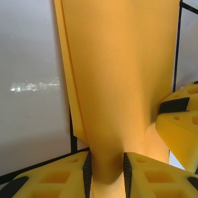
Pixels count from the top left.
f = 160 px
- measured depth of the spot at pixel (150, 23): 10.7 cm
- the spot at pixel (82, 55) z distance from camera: 8.0 cm
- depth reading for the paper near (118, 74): 9.5 cm
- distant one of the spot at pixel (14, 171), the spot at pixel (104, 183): the spot at pixel (104, 183)
